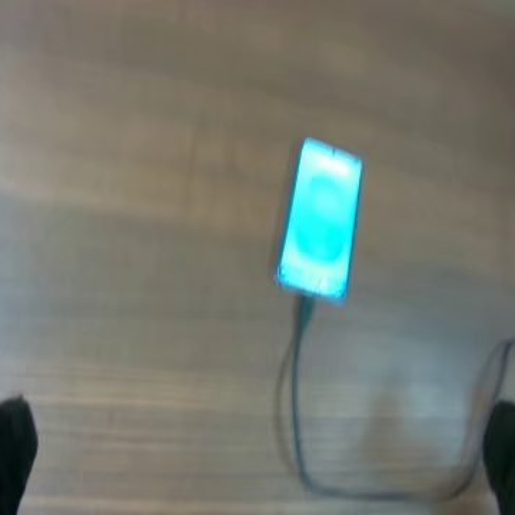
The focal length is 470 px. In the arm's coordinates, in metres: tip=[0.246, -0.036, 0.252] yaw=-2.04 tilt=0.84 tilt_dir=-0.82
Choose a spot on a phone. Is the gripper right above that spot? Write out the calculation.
Phone: pixel (315, 259)
Spot straight below the gripper: (129, 414)
Gap right in the image: about 0.151 m
Gap up in the image: about 0.136 m
Image right, in the arm's axes = (cos(yaw), sin(yaw)) = (cos(-2.04), sin(-2.04)) = (-0.452, -0.892)
Image up, in the arm's axes = (-sin(yaw), cos(yaw)) = (0.892, -0.452)
Move = gap right * image right + gap up * image up = 0.151 * (-0.452, -0.892) + 0.136 * (0.892, -0.452) = (0.053, -0.196) m
New position = tip + move = (0.246, -0.036) + (0.053, -0.196) = (0.299, -0.232) m
Distance to move = sqrt(0.053^2 + (-0.196)^2) = 0.203 m
Lined up (within 0.02 m)? 0.203 >= 0.02, so no
